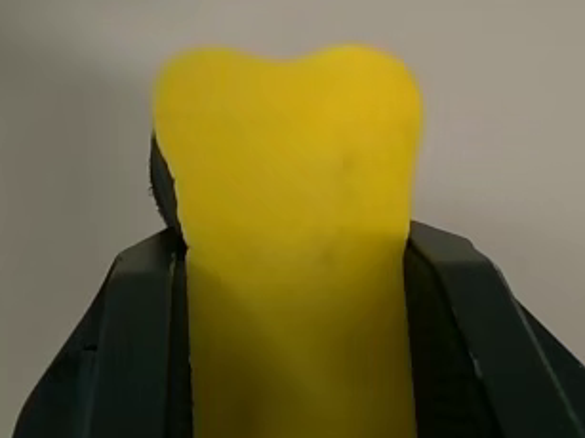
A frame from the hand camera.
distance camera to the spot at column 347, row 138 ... 92 mm
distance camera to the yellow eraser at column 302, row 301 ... 84 mm
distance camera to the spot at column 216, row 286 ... 84 mm
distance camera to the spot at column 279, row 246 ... 86 mm
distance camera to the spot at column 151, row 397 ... 64 mm
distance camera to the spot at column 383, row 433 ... 82 mm
